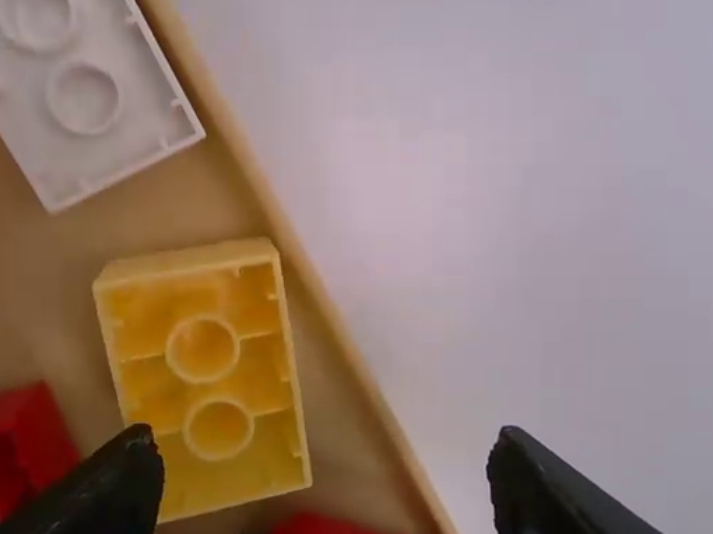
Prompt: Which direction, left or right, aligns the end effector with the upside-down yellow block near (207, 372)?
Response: left

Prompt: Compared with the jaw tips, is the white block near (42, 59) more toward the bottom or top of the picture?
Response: top

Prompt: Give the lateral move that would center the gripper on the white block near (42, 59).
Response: left 50 mm

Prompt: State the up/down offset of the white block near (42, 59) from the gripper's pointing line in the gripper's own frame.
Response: up 62 mm

